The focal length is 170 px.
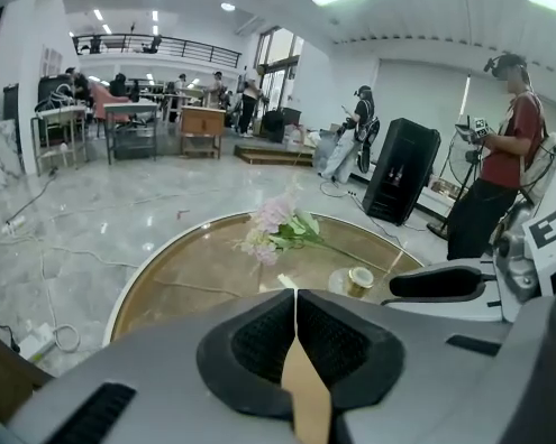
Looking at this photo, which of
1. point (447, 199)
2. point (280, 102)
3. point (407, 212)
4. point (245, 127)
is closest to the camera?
point (407, 212)

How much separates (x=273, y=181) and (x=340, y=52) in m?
3.527

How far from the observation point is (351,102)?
9.222 ft

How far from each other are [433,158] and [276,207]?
189.7cm

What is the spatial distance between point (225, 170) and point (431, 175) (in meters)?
3.239

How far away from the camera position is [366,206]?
175.4cm

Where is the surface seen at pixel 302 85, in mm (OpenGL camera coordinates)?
(580, 3519, -3546)

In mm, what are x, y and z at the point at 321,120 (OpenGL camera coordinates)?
(995, 2369, -3447)

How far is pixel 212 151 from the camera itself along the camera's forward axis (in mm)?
2598

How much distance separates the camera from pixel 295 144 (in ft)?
11.110

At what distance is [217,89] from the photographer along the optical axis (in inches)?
138.49

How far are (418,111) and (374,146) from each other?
107.2 cm

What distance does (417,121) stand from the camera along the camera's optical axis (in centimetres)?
210.7

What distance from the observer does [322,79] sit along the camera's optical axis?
3.084m

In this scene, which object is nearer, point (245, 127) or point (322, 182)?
point (322, 182)

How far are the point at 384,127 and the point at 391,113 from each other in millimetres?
295

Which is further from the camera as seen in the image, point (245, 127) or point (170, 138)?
point (245, 127)

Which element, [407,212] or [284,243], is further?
[407,212]

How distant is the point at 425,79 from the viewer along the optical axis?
5.565 ft

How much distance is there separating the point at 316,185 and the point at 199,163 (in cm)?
168.6

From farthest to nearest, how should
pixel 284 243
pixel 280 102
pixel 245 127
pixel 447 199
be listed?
pixel 280 102 → pixel 245 127 → pixel 447 199 → pixel 284 243

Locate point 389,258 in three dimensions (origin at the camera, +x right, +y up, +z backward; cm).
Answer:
(29.1, -10.2, -39.3)

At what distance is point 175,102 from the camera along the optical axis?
3063 millimetres
